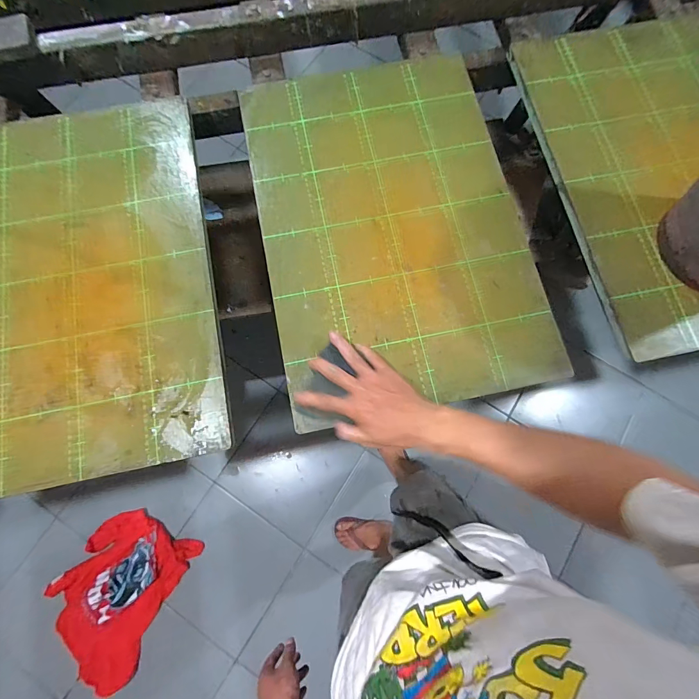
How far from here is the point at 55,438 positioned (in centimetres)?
49.3

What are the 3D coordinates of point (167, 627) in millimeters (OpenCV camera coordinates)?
(-618, 944, 1251)

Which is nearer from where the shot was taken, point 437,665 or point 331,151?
point 437,665

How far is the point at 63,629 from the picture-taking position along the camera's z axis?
1242mm

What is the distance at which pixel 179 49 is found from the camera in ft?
2.081

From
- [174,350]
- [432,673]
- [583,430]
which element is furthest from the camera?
[583,430]

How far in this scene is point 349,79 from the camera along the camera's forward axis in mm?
641

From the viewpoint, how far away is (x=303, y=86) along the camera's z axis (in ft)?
2.096

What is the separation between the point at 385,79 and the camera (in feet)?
2.099

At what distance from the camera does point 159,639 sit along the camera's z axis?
1.239 metres

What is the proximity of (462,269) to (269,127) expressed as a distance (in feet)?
1.302

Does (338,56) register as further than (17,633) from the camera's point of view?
No

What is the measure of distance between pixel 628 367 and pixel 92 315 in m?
1.713

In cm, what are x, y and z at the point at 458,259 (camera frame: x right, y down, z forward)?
(16.7, -13.8, 56.3)

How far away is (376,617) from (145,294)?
54.3 cm

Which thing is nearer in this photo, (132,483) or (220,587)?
(220,587)

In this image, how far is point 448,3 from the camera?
65.7cm

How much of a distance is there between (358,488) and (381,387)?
39.52 inches

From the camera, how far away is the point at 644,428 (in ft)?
5.145

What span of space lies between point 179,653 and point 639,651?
1.534 metres

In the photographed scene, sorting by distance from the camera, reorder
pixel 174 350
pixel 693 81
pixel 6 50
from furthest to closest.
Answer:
pixel 693 81, pixel 6 50, pixel 174 350

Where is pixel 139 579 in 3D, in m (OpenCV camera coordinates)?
(-0.717, 0.784, 1.256)

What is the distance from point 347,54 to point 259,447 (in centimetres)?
121.9
